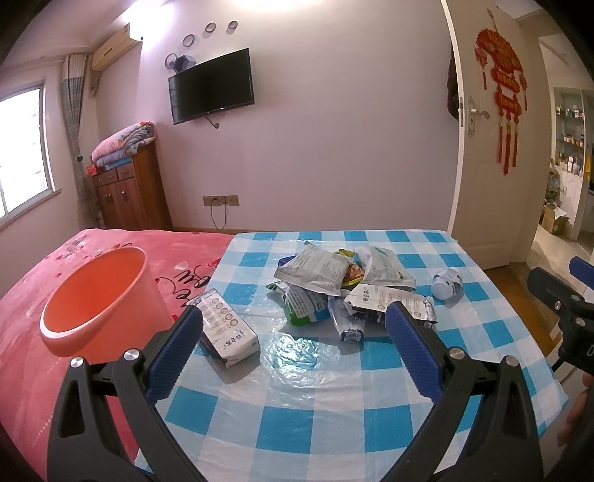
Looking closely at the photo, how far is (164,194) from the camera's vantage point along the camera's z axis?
189.9cm

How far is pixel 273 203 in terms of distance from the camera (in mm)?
1698

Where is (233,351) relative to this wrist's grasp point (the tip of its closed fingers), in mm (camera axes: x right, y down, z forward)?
(-72, 97, 115)

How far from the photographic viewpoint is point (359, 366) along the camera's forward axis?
9.80 inches

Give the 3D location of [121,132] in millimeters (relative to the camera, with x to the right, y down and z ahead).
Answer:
(-1426, -911, 1316)

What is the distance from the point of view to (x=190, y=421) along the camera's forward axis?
180mm

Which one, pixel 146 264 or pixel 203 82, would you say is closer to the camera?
pixel 146 264

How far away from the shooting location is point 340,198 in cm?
155.9

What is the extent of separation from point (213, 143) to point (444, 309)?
1761 mm

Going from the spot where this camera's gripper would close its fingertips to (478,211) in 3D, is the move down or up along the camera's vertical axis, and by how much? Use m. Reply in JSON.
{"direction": "up", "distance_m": 0.211}

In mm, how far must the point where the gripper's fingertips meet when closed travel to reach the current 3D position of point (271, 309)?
235

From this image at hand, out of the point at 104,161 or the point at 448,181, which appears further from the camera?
the point at 104,161

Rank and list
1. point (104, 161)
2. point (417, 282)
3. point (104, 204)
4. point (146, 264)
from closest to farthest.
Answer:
point (146, 264) < point (417, 282) < point (104, 161) < point (104, 204)

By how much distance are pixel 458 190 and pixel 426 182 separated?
41.8 cm

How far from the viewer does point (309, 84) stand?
1207mm

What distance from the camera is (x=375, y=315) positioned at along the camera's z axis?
299mm

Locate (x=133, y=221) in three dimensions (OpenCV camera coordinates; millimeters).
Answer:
(-1514, -199, 1772)

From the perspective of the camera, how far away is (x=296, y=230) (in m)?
1.762

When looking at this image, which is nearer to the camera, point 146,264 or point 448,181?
point 146,264

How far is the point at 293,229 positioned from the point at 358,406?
62.84 inches

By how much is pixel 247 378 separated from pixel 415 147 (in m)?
1.542

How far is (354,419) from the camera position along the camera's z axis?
186 millimetres

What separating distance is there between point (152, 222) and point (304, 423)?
2.111m

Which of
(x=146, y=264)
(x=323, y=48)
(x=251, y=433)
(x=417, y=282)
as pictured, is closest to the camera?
(x=251, y=433)

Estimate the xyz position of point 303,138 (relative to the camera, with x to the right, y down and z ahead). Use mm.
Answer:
(66, -689, 1406)

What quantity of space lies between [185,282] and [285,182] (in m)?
1.155

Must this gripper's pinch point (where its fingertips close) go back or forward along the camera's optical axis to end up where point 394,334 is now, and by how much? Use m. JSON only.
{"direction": "back", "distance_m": 0.034}
